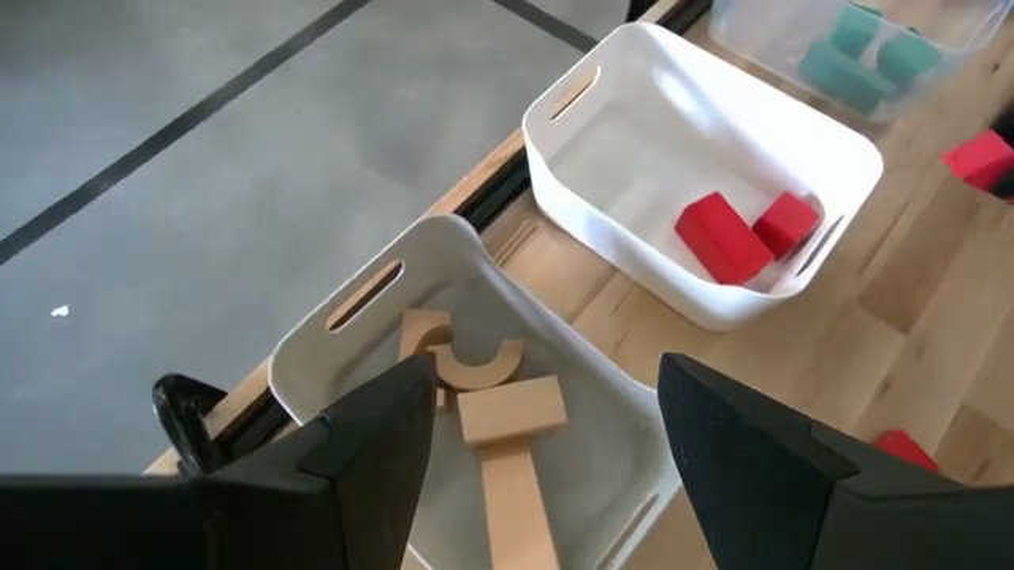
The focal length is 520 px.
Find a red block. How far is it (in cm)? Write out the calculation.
Position in the image: (731, 250)
Opposite edges: (690, 204), (752, 277)
Size in the image = √((752 - 690)² + (277 - 204)²) = 96 px
True size ≈ 6.5 cm
Distance from the camera = focal length × true size / size in the image = 520 × 6.5 / 96 = 35.2 cm
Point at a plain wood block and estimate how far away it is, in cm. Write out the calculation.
Position in the image: (512, 410)
Opposite edges: (462, 421), (563, 401)
Size in the image = √((563 - 462)² + (421 - 401)²) = 103 px
True size ≈ 6.1 cm
Distance from the camera = focal length × true size / size in the image = 520 × 6.1 / 103 = 30.8 cm
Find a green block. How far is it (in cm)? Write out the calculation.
Position in the image: (832, 72)
Opposite edges: (807, 55), (878, 102)
Size in the image = √((878 - 807)² + (102 - 55)²) = 85 px
True size ≈ 6.8 cm
Distance from the camera = focal length × true size / size in the image = 520 × 6.8 / 85 = 41.6 cm
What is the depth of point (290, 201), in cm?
150.3
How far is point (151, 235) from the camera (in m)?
1.482
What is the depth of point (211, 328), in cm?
135.0
